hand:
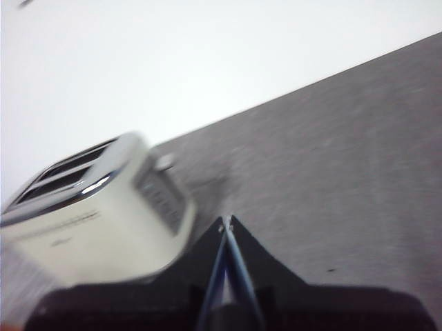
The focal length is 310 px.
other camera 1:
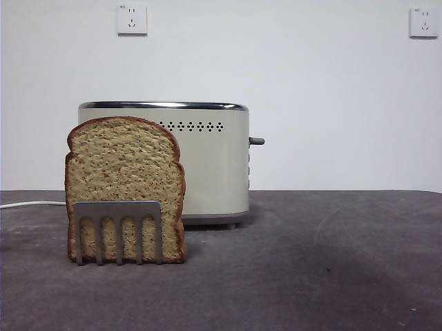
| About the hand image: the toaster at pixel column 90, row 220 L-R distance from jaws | 0.17 metres to the left |
